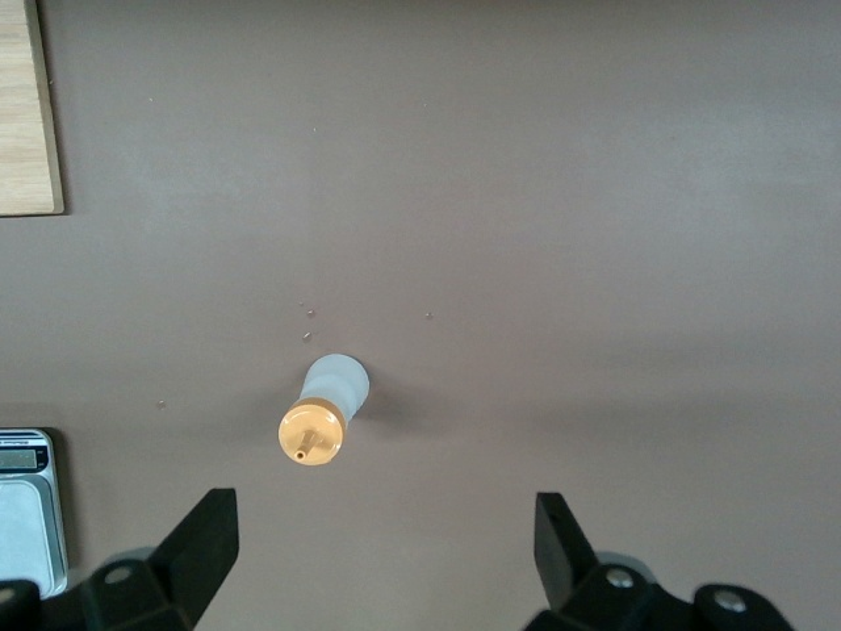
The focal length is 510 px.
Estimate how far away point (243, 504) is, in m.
0.600
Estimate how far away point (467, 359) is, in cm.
57.0
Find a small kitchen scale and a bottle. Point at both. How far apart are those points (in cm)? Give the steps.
Small kitchen scale: at (33, 552), depth ≈ 57.3 cm
Bottle: at (313, 426), depth ≈ 40.9 cm
Difference in the image plane ≈ 39.7 cm
Depth difference = 57.3 - 40.9 = 16.4 cm
Straight-line distance = √(difference in the image plane² + depth difference²) = √(39.7² + 16.4²) = 43.0 cm
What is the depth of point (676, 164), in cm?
53.6
